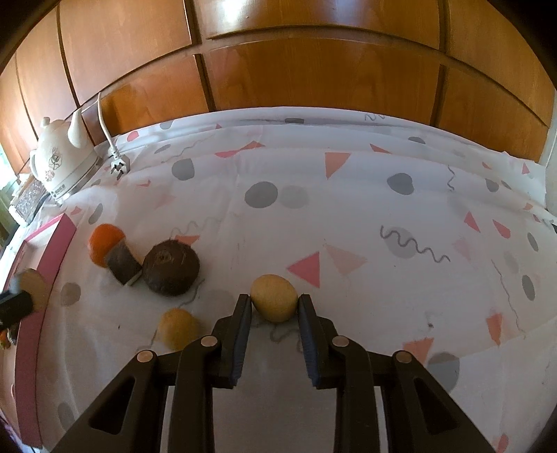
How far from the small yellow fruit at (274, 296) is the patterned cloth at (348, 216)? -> 3.8 in
